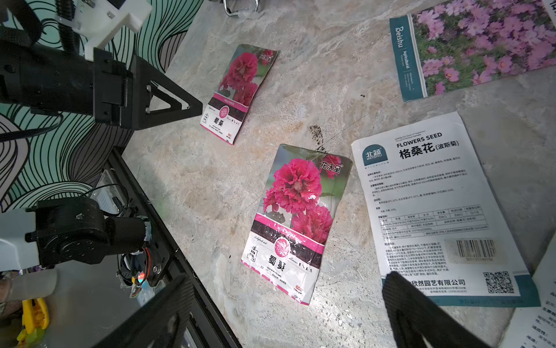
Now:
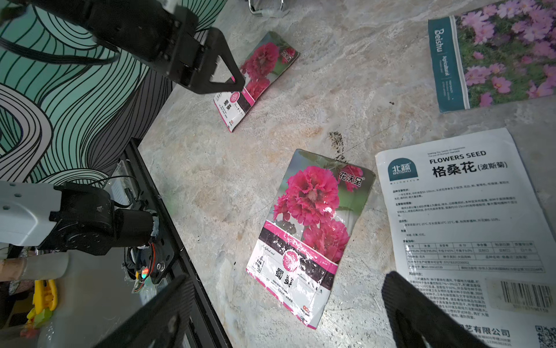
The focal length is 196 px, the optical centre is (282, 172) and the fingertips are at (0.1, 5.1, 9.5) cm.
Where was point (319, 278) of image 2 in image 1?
[308, 259]
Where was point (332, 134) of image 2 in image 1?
[311, 128]
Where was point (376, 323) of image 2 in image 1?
[360, 291]
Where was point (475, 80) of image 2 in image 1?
[430, 72]
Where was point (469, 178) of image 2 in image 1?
[429, 157]
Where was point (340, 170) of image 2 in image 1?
[321, 160]
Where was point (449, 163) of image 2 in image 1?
[412, 145]
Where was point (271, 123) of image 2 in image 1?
[255, 121]
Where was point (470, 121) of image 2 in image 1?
[428, 108]
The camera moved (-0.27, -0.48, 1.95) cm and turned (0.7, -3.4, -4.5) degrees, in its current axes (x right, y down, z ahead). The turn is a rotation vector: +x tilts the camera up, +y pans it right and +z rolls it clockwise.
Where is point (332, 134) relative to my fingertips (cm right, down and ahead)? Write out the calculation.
Same point in image 1: (311, 128)
Lens distortion: small
Corrected for the turn = (311, 128) rotated by (-0.7, 3.4, 4.5) degrees = (326, 133)
Disparity in x = 326 − 332 = -6 px, too small to triangulate
Depth by eye ≈ 26.2 cm
Right of the camera ≈ 6.6 cm
Down from the camera ≈ -4.6 cm
Offset = (right, down, depth) − fingertips = (6.6, -4.6, 26.2) − (0.1, 5.1, 9.5) = (6.5, -9.7, 16.7) cm
Between the fingers? no
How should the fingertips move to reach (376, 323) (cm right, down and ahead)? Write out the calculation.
Same point in image 1: (360, 291)
Lens distortion: small
Corrected for the turn = (360, 291) rotated by (-0.7, 3.4, 4.5) degrees = (364, 304)
Disparity in y = 304 − 323 = -19 px
Pixels from centre = 304 − 172 = 132 px
Depth = (focal length × move down − pixels from centre × move ahead) / disparity = (196 × (-0.48) − 132 × 1.95) / (-19) = (-94.08 − 257.4) / (-19) = -351.48 / (-19) = 18.5 cm
Right of the camera ≈ 8.9 cm
Down from the camera ≈ 13.4 cm
Offset = (right, down, depth) − fingertips = (8.9, 13.4, 18.5) − (0.1, 5.1, 9.5) = (8.8, 8.3, 9.0) cm
Between the fingers? no
